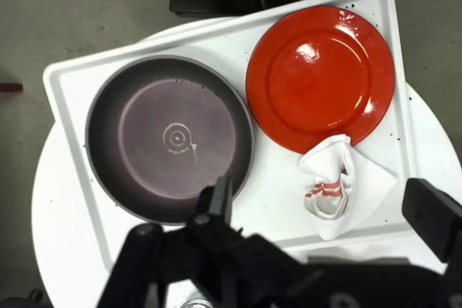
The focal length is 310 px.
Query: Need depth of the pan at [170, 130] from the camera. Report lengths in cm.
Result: 60.7 centimeters
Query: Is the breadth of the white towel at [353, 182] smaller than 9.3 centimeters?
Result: No
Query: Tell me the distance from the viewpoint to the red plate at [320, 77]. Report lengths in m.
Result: 0.555 meters
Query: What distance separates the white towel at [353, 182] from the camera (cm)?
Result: 52.2 centimeters
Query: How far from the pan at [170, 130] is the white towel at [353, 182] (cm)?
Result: 35.1 centimeters
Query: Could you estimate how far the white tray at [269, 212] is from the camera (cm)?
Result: 62.9 centimeters
